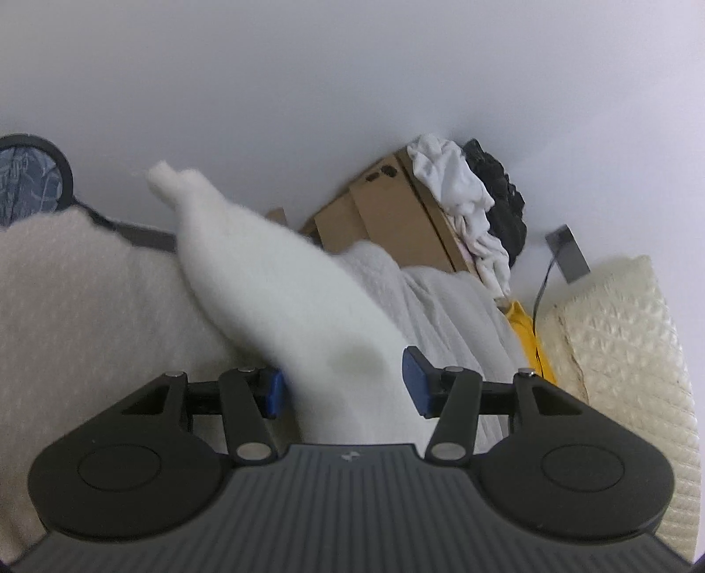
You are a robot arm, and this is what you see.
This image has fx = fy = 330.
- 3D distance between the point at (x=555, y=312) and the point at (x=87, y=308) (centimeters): 91.2
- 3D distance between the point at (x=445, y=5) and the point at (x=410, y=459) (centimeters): 59.6
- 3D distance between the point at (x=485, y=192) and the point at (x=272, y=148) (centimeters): 44.1
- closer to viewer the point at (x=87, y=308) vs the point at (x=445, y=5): point at (x=87, y=308)
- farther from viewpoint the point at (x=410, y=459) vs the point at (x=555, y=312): point at (x=555, y=312)
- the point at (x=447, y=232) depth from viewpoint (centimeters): 60.7
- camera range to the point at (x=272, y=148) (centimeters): 61.2
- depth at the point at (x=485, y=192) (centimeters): 61.7
